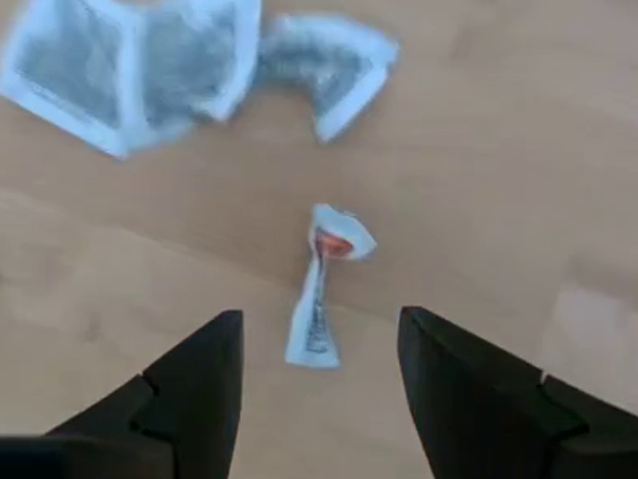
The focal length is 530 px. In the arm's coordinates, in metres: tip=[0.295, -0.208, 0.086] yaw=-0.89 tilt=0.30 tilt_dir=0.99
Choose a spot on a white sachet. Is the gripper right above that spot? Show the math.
White sachet: pixel (340, 237)
Where the gripper would land: (318, 272)
Offset right in the image ≈ 0.008 m
Offset up in the image ≈ 0.013 m
Image right, in the arm's axes = (cos(yaw), sin(yaw)) = (cos(-0.89), sin(-0.89)) = (0.629, -0.777)
Image up, in the arm's axes = (-sin(yaw), cos(yaw)) = (0.777, 0.629)
Move = offset right × image right + offset up × image up = 0.008 × (0.629, -0.777) + 0.013 × (0.777, 0.629) = (0.015, 0.002) m
Goal = tip + move = (0.295, -0.208) + (0.015, 0.002) = (0.310, -0.206) m
Distance to move = √(0.015² + 0.002²) = 0.015 m
Lined up (within 0.02 m)? 0.015 < 0.02, so yes
